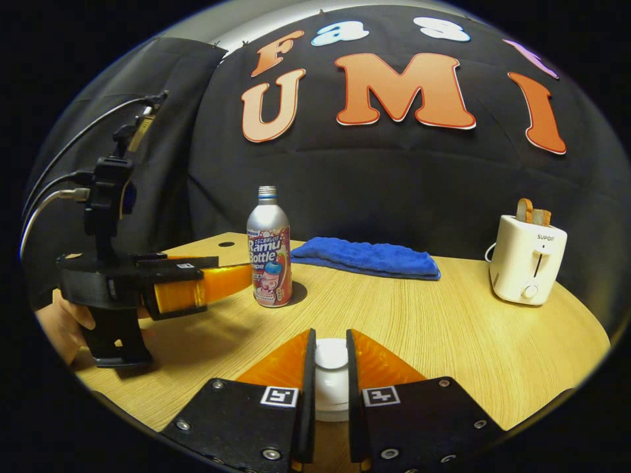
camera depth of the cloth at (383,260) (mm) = 451
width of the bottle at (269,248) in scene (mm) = 58
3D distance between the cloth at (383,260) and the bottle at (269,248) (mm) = 267
